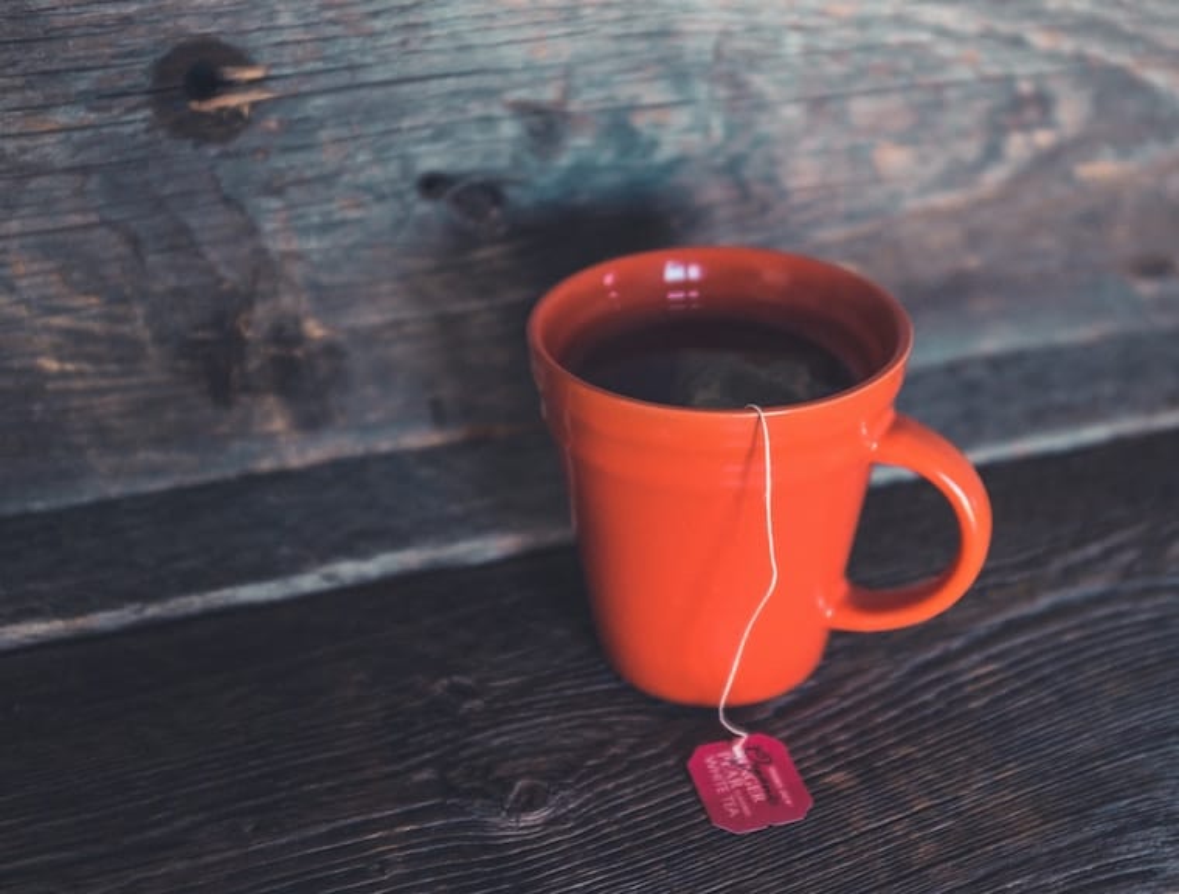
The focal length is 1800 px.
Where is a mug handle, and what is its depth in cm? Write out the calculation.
Location: (970, 526)
Opposite edges: (897, 627), (950, 443)
Span in the image = √((950 − 897)² + (627 − 443)²) = 191 px
Actual span ≈ 4.4 cm
Distance = focal length × actual span ÷ span in the image = 1800 × 4.4 ÷ 191 = 41.5 cm
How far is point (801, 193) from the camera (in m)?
0.508
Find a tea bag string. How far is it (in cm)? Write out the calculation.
Location: (767, 590)
Opposite edges: (739, 745), (764, 413)
Span in the image = √((764 − 739)² + (745 − 413)²) = 333 px
Actual span ≈ 7.9 cm
Distance = focal length × actual span ÷ span in the image = 1800 × 7.9 ÷ 333 = 42.7 cm
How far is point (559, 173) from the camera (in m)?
0.484
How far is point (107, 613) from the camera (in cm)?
46.7
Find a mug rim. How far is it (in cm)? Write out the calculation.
Location: (729, 258)
Opposite edges: (528, 320), (912, 336)
Span in the image = √((912 − 528)² + (336 − 320)²) = 384 px
Actual span ≈ 9.0 cm
Distance = focal length × actual span ÷ span in the image = 1800 × 9.0 ÷ 384 = 42.2 cm
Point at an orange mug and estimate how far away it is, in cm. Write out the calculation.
Location: (714, 477)
Opposite edges: (680, 250), (791, 685)
Span in the image = √((791 − 680)² + (685 − 250)²) = 449 px
Actual span ≈ 10.4 cm
Distance = focal length × actual span ÷ span in the image = 1800 × 10.4 ÷ 449 = 41.7 cm
